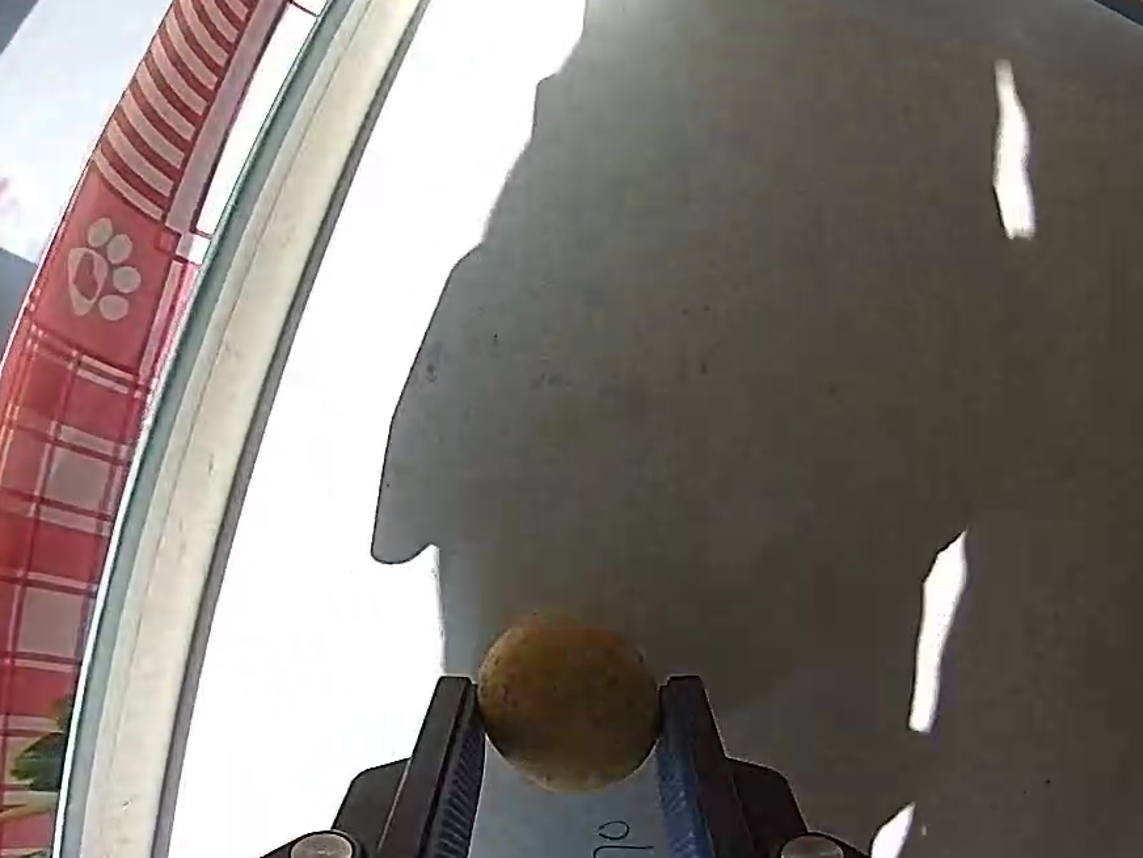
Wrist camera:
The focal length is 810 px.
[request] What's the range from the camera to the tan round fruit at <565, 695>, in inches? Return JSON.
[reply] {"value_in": 4.4}
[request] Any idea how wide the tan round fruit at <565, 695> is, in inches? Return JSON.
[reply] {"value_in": 1.0}
